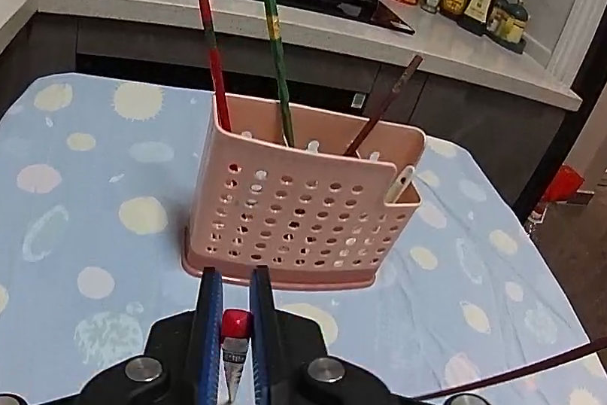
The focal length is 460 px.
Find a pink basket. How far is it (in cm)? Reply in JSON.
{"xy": [302, 197], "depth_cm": 34.1}
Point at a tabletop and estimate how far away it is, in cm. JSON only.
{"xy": [99, 212], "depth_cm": 41.4}
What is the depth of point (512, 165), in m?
1.112
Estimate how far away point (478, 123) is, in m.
1.010
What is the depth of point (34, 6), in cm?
71.1
